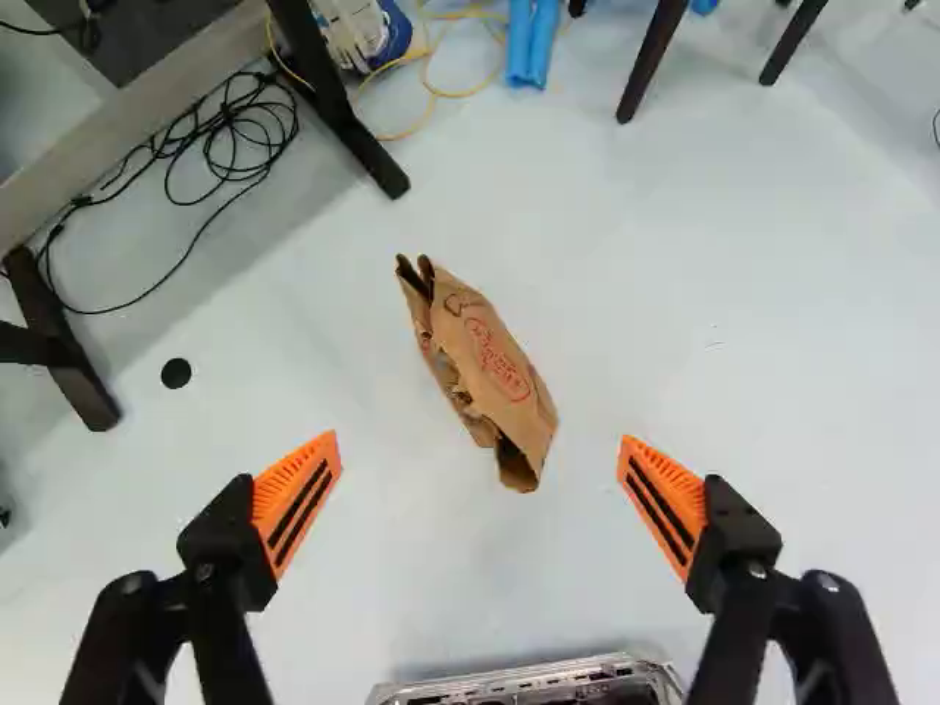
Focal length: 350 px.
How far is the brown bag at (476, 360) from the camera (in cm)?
50.8
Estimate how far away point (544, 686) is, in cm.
64.2
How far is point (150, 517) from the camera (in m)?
0.758
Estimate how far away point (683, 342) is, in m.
0.800
